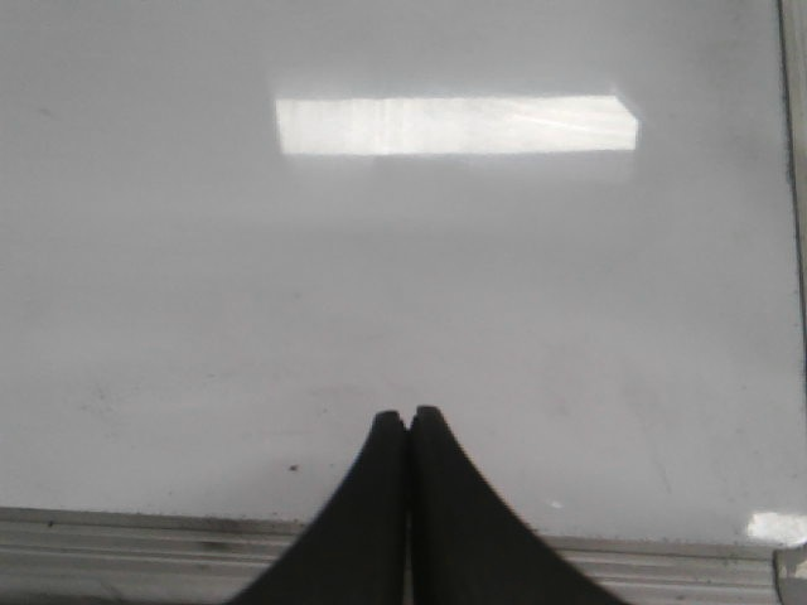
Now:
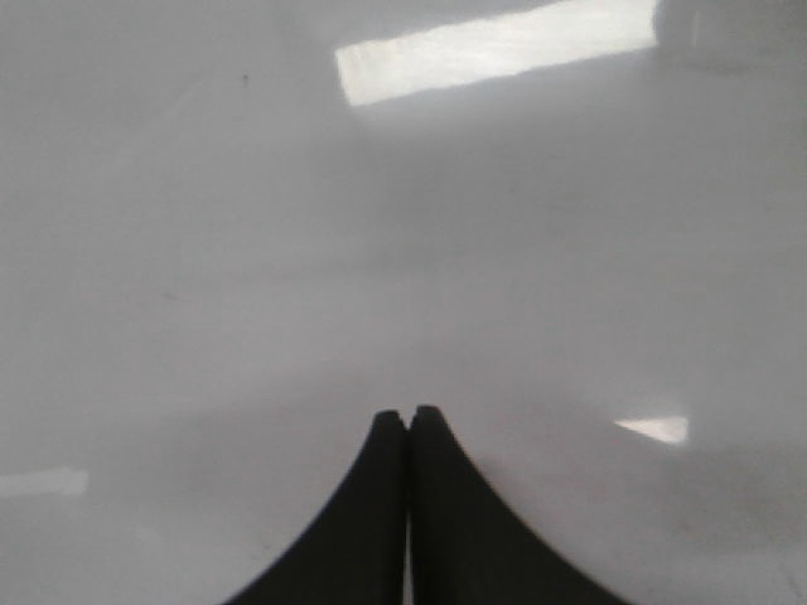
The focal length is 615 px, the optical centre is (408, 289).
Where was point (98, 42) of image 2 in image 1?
out of view
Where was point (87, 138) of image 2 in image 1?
out of view
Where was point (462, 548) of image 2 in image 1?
on the gripper
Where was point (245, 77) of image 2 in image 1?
out of view
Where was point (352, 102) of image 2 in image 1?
out of view
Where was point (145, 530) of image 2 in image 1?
out of view
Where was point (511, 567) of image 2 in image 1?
on the gripper
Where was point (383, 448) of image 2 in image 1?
on the gripper
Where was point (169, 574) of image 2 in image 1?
out of view
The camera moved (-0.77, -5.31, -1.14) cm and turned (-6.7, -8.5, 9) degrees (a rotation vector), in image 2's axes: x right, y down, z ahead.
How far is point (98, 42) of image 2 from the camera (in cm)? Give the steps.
In image 1: out of view, so can't triangulate
Estimated depth ≈ 19.7 cm
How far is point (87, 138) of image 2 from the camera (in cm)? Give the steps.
In image 1: out of view, so can't triangulate
Estimated depth ≈ 19.6 cm
